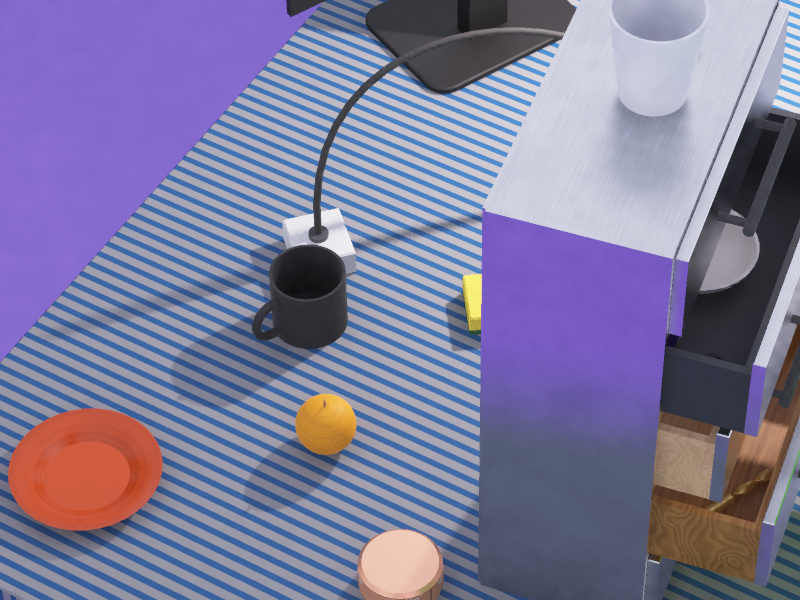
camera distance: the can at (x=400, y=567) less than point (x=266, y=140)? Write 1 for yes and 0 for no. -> 1
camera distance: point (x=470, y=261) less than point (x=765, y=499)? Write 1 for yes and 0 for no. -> 0
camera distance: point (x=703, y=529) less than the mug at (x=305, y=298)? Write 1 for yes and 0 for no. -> 1
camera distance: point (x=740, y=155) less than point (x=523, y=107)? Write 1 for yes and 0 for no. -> 1
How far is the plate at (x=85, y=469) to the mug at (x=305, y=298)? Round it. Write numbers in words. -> one foot
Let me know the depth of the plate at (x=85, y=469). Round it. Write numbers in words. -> nine feet
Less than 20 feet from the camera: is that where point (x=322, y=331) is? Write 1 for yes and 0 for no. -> 1
